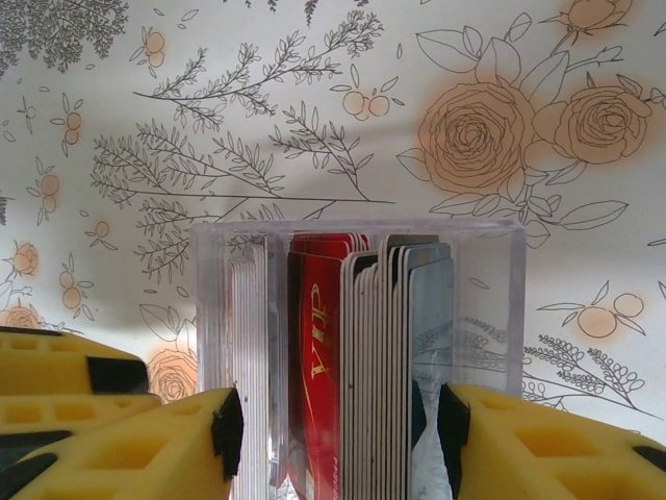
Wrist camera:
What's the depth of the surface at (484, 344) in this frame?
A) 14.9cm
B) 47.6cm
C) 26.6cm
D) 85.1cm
A) 14.9cm
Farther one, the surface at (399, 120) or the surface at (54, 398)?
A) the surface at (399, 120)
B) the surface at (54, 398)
A) the surface at (399, 120)
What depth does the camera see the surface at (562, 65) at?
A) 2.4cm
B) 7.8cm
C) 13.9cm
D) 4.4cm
C) 13.9cm
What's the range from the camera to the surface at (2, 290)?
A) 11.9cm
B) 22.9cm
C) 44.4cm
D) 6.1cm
B) 22.9cm
